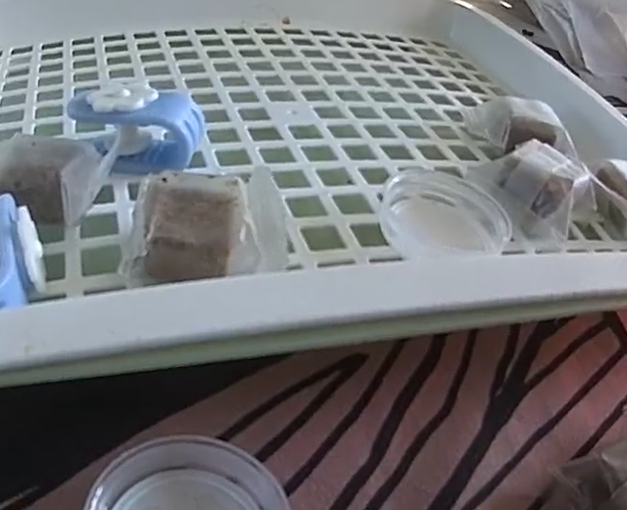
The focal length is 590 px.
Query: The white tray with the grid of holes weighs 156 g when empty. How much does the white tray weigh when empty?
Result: 156 g
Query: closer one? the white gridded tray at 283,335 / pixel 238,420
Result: The white gridded tray at 283,335.
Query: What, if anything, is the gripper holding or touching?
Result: Can't tell; gripper not in view
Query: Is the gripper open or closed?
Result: Can't tell; no gripper is visible
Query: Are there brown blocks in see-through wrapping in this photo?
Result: Yes, there are several brown blocks in see-through wrapping.
